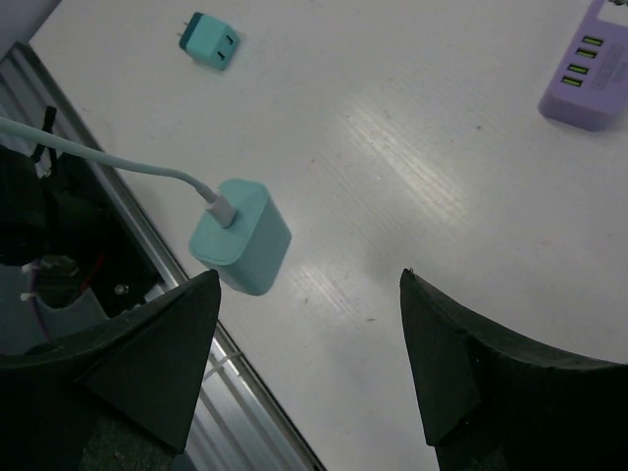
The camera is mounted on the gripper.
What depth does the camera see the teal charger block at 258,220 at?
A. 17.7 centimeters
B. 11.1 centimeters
A
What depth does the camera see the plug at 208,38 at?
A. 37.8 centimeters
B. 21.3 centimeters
A
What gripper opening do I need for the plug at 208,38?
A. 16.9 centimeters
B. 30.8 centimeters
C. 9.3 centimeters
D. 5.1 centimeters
D
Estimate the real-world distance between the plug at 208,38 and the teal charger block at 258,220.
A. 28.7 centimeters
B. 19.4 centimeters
A
